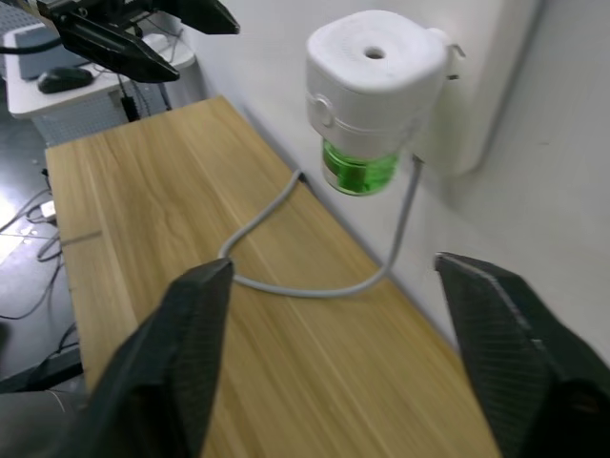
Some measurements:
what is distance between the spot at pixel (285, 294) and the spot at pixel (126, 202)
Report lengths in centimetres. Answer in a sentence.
The vector from the spot at pixel (285, 294) to the spot at pixel (126, 202) has a length of 27.5 cm.
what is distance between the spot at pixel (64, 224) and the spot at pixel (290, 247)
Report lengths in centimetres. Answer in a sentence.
The vector from the spot at pixel (64, 224) to the spot at pixel (290, 247) has a length of 29.6 cm.
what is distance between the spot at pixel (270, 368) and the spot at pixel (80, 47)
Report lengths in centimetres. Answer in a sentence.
The vector from the spot at pixel (270, 368) to the spot at pixel (80, 47) has a length of 28.4 cm.
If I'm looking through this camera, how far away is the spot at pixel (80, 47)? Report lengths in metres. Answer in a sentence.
In this image, the depth of the spot at pixel (80, 47) is roughly 0.212 m.
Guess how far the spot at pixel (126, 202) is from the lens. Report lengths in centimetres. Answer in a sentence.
The range from the camera to the spot at pixel (126, 202) is 50.7 cm.
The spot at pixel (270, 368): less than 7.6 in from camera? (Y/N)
N
